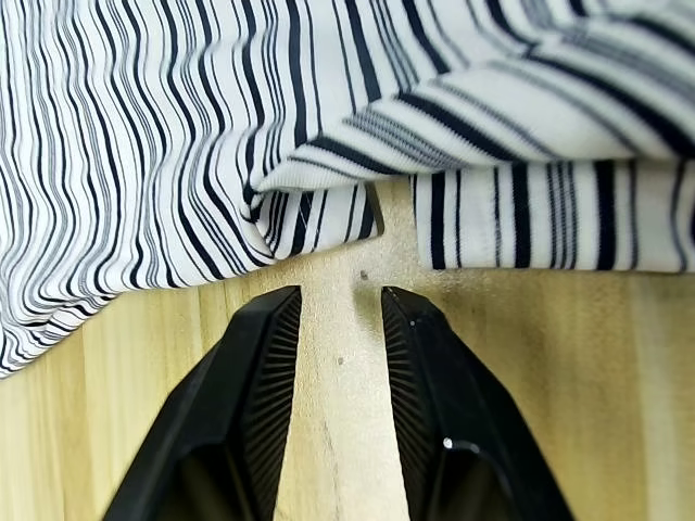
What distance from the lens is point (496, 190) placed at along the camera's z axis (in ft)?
0.289

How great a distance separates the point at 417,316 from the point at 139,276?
13.4 centimetres

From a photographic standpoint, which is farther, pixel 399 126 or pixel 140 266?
pixel 140 266

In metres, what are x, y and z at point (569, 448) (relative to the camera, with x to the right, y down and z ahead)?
(0.060, 0.047, 0.091)

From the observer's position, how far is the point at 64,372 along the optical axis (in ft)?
0.599

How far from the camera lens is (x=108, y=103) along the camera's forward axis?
0.154 m

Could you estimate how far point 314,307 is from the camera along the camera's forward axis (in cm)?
12.2

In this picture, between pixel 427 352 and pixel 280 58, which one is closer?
pixel 427 352

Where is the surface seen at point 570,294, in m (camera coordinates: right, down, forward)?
(0.059, 0.004, 0.089)

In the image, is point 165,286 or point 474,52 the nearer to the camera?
point 474,52

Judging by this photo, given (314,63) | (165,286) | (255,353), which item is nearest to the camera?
(255,353)

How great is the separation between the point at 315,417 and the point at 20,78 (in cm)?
25.2

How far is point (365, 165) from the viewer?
9.9 centimetres

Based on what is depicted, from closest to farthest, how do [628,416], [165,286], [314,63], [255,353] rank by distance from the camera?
[255,353] < [628,416] < [314,63] < [165,286]

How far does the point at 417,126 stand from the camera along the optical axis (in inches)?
3.50

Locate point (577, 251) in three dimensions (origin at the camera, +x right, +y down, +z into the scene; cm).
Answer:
(5.8, -0.7, 8.5)

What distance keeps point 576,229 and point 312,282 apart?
82 millimetres

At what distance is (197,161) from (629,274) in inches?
5.78

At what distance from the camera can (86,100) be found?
160 mm

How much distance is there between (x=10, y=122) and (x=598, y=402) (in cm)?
30.9

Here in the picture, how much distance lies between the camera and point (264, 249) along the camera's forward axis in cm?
12.2

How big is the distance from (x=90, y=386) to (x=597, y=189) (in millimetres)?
235

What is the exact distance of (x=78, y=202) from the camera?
0.164 m
